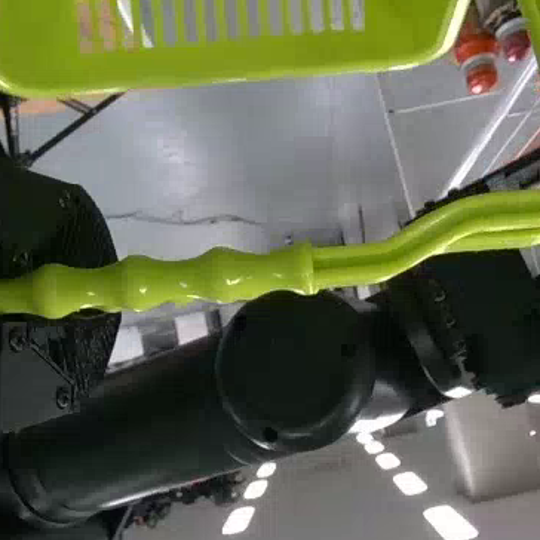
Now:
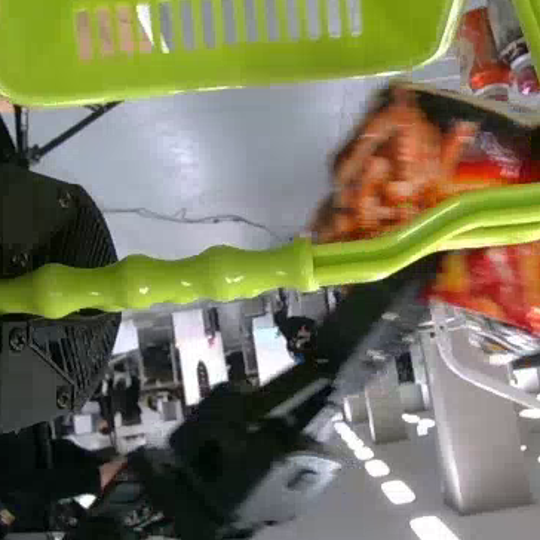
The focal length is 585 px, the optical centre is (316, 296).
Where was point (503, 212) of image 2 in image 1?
moved
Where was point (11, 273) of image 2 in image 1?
on the gripper
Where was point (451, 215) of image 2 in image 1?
moved
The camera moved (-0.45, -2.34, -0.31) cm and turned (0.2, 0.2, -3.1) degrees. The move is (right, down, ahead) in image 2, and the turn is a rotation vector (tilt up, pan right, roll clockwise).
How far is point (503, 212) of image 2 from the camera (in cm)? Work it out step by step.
Match in image 1: it moved, so can't triangulate
Estimated depth ≈ 15.6 cm
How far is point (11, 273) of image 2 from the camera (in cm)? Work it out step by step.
Match in image 1: it moves with the camera, so can't triangulate
Estimated depth ≈ 13.7 cm
